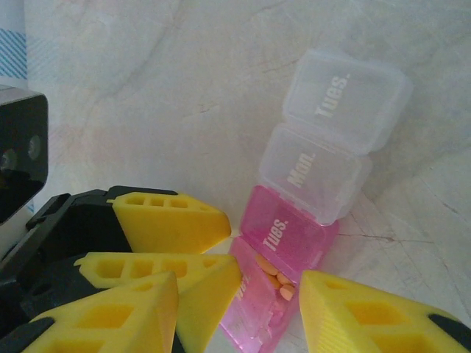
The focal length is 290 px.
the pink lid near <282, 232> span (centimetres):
4.1
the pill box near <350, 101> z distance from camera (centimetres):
10.3
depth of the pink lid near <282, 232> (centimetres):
12.2
